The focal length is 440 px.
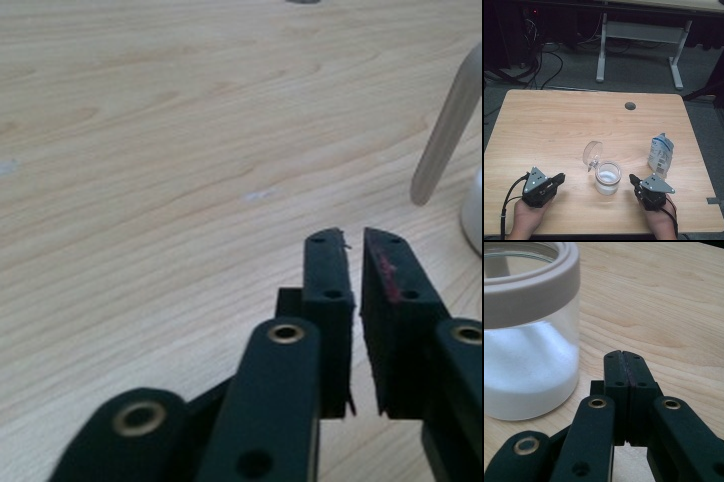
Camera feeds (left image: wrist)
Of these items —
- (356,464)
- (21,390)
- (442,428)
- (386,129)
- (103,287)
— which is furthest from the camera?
(386,129)

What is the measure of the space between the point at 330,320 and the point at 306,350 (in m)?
0.012

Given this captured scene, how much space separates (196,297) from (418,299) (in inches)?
4.30

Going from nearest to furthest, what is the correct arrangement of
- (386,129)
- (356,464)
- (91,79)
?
(356,464), (386,129), (91,79)

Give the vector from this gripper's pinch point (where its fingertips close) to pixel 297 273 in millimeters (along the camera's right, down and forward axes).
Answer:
(-4, 6, 68)

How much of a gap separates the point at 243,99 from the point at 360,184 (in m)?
0.106

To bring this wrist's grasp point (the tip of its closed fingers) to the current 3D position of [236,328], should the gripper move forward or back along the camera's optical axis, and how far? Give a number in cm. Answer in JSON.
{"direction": "forward", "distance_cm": 5.0}

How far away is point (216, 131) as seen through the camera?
257mm

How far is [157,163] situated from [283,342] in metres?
0.180

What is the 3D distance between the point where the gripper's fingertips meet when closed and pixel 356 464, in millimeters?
61

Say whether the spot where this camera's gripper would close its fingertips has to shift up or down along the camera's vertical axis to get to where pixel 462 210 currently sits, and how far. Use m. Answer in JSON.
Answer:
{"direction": "up", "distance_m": 0.023}

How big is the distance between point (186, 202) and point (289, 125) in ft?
0.301

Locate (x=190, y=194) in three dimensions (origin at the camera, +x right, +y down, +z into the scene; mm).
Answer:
(-23, -23, 215)

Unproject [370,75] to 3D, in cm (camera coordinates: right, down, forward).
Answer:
(9.9, -12.7, 32.3)

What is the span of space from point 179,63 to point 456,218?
8.71 inches

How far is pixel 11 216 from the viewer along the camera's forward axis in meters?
0.202

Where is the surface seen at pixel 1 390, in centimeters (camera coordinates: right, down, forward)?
(-7.2, 4.6, 14.6)

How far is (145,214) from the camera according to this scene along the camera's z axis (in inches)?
8.07

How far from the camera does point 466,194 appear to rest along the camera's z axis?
220mm

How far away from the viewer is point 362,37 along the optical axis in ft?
1.247

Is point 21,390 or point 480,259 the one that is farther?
point 480,259

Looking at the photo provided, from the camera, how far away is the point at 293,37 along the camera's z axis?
0.370 meters

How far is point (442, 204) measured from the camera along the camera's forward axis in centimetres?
21.3

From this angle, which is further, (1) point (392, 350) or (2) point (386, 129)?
(2) point (386, 129)

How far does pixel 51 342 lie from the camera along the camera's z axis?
0.517 ft

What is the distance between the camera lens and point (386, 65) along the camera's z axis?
1.105 ft

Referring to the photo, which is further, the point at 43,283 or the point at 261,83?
the point at 261,83
